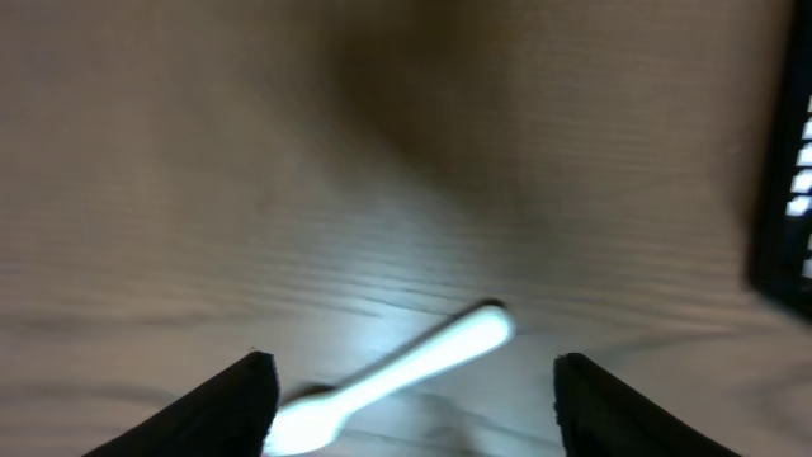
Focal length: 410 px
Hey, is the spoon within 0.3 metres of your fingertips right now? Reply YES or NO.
YES

